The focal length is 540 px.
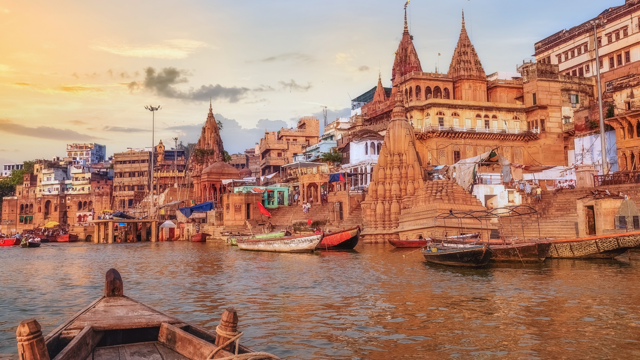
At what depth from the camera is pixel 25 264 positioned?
32562 mm

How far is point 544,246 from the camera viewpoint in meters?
22.3

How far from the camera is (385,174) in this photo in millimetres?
39375

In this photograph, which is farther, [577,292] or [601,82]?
[601,82]

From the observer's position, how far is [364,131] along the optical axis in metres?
52.2

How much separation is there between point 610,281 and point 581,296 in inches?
128

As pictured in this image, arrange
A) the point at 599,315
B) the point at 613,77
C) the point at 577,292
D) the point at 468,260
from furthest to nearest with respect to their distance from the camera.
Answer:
the point at 613,77, the point at 468,260, the point at 577,292, the point at 599,315

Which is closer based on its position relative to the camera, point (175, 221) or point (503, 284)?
point (503, 284)

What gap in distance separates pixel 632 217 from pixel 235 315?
24.4m

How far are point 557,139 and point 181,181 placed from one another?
4865 centimetres

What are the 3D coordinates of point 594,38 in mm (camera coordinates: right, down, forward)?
(19125, -9836, 37750)

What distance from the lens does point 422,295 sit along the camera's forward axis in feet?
50.8

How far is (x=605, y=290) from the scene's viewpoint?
610 inches

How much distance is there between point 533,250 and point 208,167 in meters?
52.9

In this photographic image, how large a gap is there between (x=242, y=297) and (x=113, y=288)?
22.9 feet

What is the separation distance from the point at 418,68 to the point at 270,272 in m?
49.1

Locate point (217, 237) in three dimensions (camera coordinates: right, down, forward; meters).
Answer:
(-10.23, 5.73, 53.94)

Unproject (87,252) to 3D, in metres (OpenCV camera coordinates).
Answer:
(-18.02, 5.66, 42.12)

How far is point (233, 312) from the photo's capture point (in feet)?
19.0

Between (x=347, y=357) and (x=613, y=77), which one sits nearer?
(x=347, y=357)

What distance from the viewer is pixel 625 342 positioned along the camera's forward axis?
9898 millimetres

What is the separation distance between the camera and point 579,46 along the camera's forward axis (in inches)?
2167

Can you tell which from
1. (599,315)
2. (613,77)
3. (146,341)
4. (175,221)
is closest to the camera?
(146,341)
